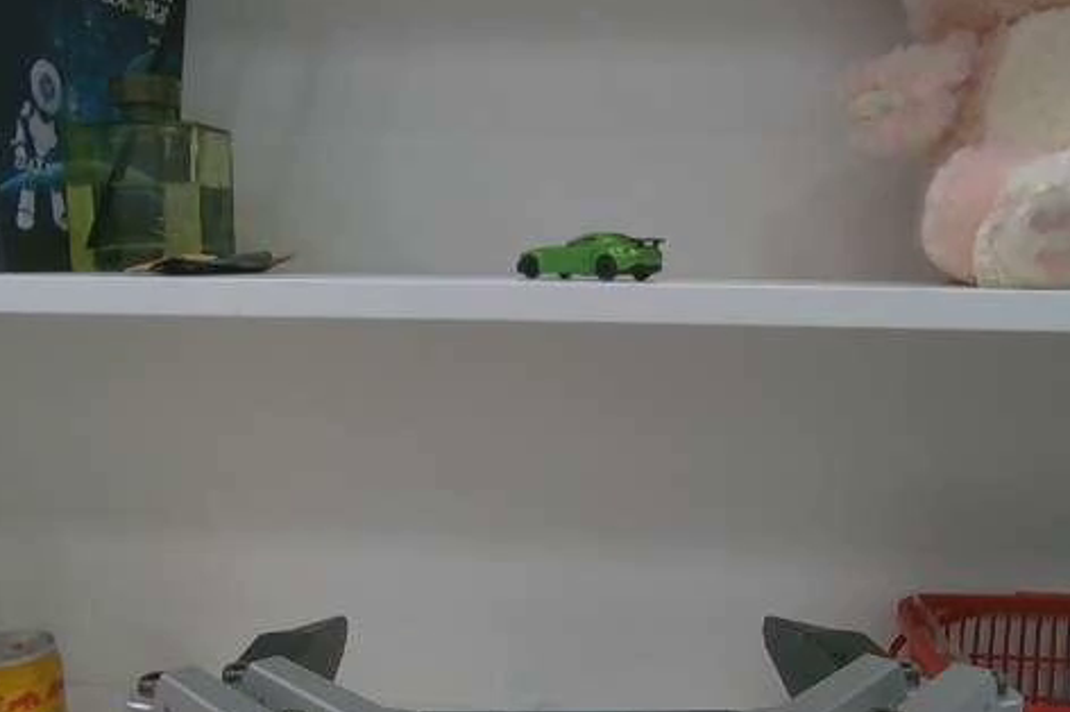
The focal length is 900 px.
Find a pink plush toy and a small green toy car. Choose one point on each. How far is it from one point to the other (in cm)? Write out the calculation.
Pink plush toy: at (1048, 87), depth ~ 47.4 cm
Small green toy car: at (606, 257), depth ~ 46.1 cm
Gap in the image plane ~ 25.7 cm
Depth gap = 47.4 - 46.1 = 1.3 cm
Total distance = sqrt(gap in the image plane**2 + depth gap**2) = sqrt(25.7**2 + 1.3**2) = 25.7 cm
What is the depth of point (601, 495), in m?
0.68
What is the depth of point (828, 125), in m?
0.61
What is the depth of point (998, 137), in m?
0.48
